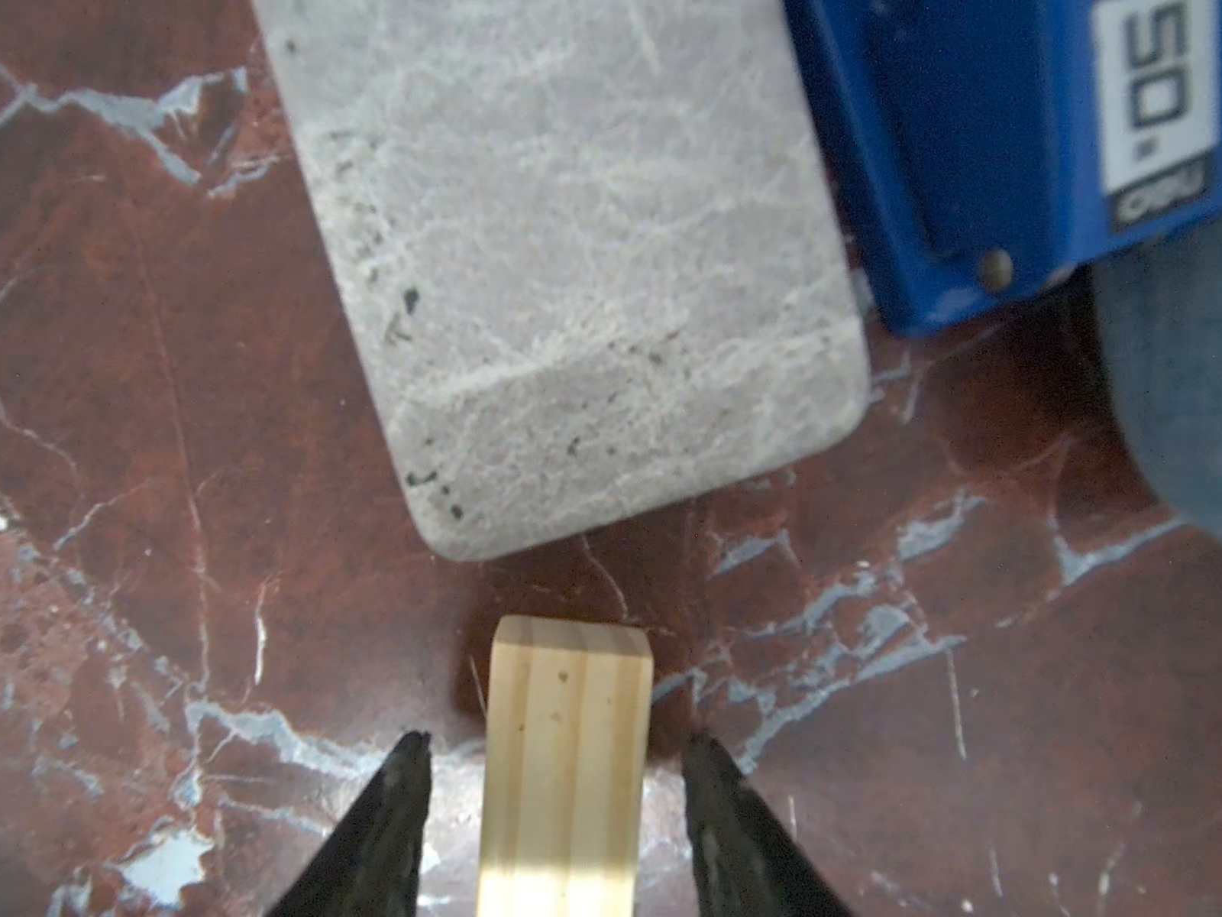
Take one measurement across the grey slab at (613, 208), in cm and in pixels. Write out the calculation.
True size ≈ 6.5 cm
Edge pixels: (338, 289), (818, 148)
Apparent size = √((818 - 338)² + (289 - 148)²) = 500 px
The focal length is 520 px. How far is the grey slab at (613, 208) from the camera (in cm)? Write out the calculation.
Depth = focal length · true size / apparent size = 520 · 6.5 / 500 = 6.8 cm
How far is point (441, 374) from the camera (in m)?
0.068
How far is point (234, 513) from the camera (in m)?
0.108
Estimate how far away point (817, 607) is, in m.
0.104
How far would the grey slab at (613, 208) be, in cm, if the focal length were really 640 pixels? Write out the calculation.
Depth = focal length · true size / apparent size = 640 · 6.5 / 500 = 8.3 cm
